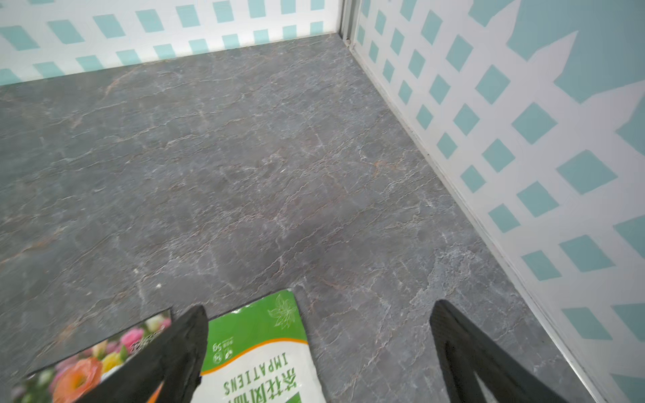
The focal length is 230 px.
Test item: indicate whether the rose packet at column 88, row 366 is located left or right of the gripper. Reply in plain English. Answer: That's left.
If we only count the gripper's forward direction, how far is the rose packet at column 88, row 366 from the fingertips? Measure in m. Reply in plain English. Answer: Still 0.047 m.
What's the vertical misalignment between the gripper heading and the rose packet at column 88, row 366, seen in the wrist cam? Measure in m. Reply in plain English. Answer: Target offset 0.121 m down.
